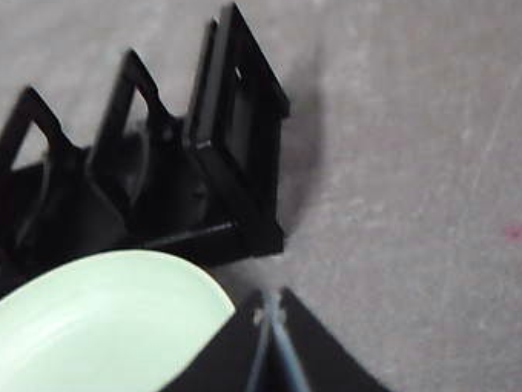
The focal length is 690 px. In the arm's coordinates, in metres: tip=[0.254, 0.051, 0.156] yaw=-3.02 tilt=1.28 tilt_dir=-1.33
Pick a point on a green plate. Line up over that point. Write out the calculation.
Green plate: pixel (68, 368)
Going straight down, the gripper lands: below the image
Error right in the image: about -0.171 m
Error up in the image: about 0.135 m
Image right, in the arm's axes = (cos(yaw), sin(yaw)) = (cos(-3.02), sin(-3.02)) = (-0.993, -0.121)
Image up, in the arm's axes = (-sin(yaw), cos(yaw)) = (0.121, -0.993)
Move = error right * image right + error up * image up = -0.171 * (-0.993, -0.121) + 0.135 * (0.121, -0.993) = (0.186, -0.113) m
Target = tip + move = (0.254, 0.051) + (0.186, -0.113) = (0.440, -0.062) m
Length of the move = sqrt(0.186^2 + (-0.113)^2) = 0.218 m
Lined up before moving (within 0.02 m)? 0.218 >= 0.02, so no
